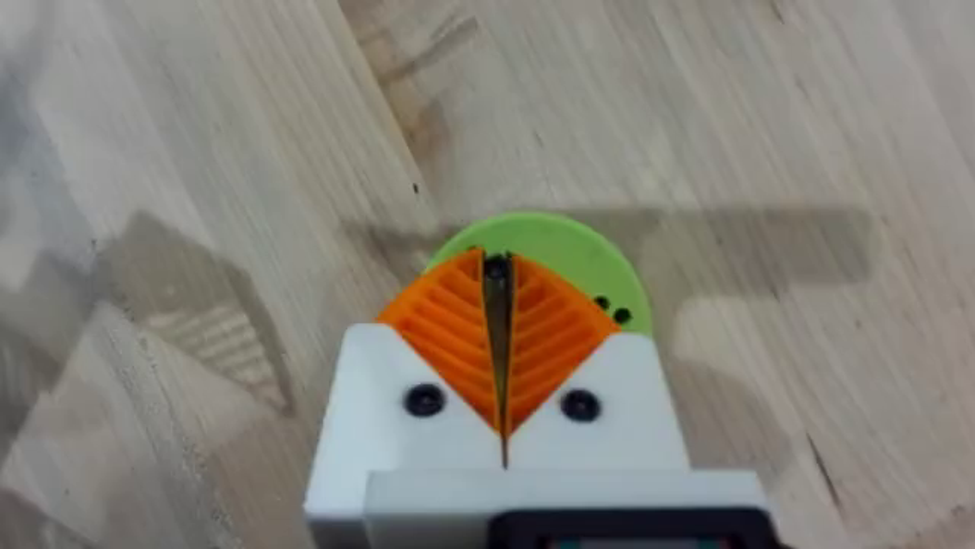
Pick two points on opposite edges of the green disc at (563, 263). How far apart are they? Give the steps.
Real size ≈ 6.8 cm
Edges: (460, 231), (643, 289)
Size in pixels = √((643 - 460)² + (289 - 231)²) = 192 px
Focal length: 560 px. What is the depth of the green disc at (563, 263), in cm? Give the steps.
Distance from the camera = focal length × real size / size in pixels = 560 × 6.8 / 192 = 19.8 cm
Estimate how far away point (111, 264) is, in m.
0.234
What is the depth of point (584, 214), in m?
0.218
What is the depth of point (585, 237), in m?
0.198
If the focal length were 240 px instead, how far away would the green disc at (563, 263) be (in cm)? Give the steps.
Distance from the camera = focal length × real size / size in pixels = 240 × 6.8 / 192 = 8.5 cm
